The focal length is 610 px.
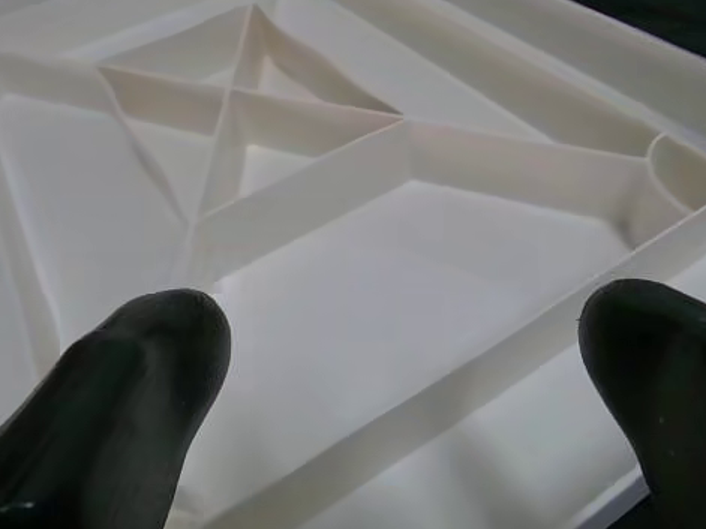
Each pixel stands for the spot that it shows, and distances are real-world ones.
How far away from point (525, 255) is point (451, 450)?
6.7 cm

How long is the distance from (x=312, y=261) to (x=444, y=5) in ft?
0.51

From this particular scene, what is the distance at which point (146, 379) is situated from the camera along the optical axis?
7.2 cm

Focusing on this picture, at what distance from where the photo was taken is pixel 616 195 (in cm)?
18.4

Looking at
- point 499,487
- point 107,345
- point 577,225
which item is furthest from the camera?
point 577,225

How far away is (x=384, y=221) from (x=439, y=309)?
0.04 meters

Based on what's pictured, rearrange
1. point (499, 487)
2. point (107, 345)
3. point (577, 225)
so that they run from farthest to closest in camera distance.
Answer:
point (577, 225), point (499, 487), point (107, 345)

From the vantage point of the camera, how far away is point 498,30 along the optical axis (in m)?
0.26

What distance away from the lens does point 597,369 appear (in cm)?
9.5

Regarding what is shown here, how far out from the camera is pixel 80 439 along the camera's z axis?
61mm

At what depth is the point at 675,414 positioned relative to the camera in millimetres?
79

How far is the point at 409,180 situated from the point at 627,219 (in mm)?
72

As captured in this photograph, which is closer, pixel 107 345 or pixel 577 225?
pixel 107 345

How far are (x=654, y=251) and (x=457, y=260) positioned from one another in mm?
55

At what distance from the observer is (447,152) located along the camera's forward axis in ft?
0.68

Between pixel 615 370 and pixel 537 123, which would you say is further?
pixel 537 123

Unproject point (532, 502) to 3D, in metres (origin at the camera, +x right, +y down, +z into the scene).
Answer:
(0.039, 0.052, 0.132)

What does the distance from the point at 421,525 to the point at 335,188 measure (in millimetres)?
111

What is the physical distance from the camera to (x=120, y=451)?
65 mm

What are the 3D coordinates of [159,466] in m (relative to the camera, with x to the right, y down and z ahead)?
(-0.024, 0.025, 0.076)

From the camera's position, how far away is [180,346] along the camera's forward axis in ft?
0.27

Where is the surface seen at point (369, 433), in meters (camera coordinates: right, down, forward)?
(0.004, 0.039, 0.139)

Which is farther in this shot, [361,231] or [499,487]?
[361,231]
